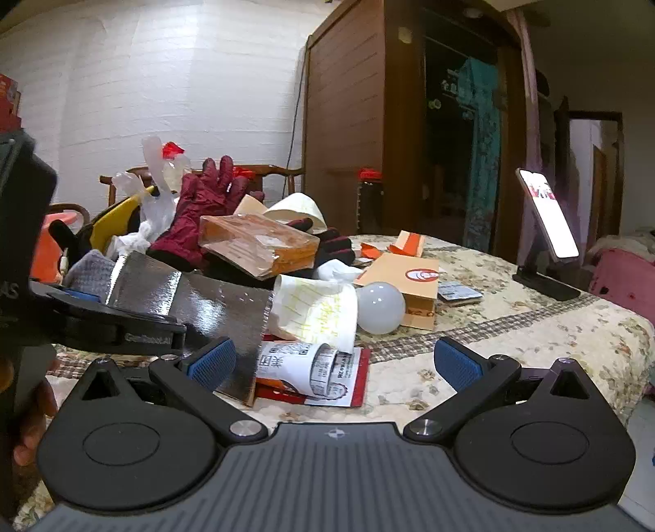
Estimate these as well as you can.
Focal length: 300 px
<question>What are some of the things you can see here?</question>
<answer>Gloves, a light bulb, small boxes, a phone, a wardrobe</answer>
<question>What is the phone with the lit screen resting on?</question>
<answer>A black stand</answer>
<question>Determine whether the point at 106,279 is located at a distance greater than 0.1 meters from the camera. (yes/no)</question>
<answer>Yes</answer>
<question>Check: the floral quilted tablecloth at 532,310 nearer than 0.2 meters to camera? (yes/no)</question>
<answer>No</answer>
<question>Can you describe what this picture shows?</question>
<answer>A black gripper with blue pads faces a pile of household items on a table with a floral cover, with a wooden wardrobe and a white wall behind it.</answer>
